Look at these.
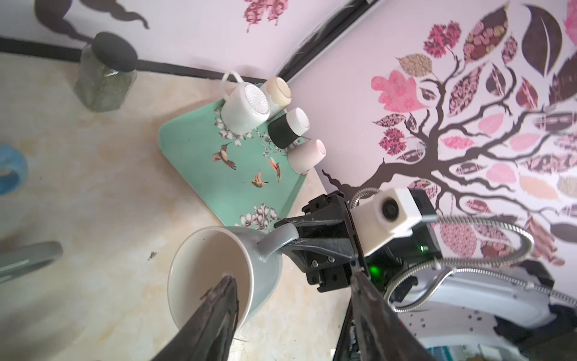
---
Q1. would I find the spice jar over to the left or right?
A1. left

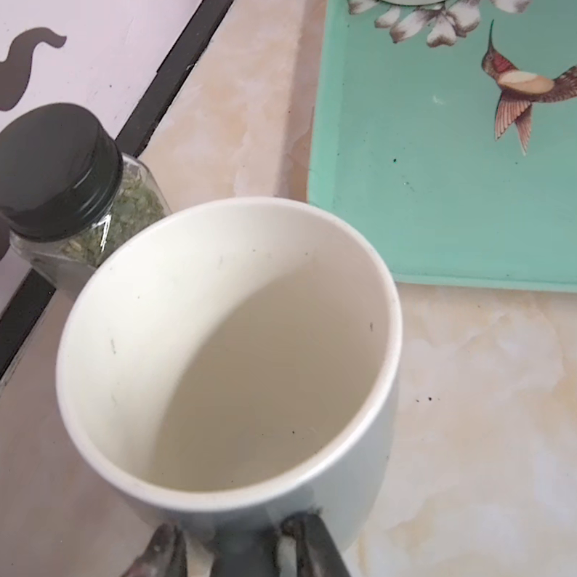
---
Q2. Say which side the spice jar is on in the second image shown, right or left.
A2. left

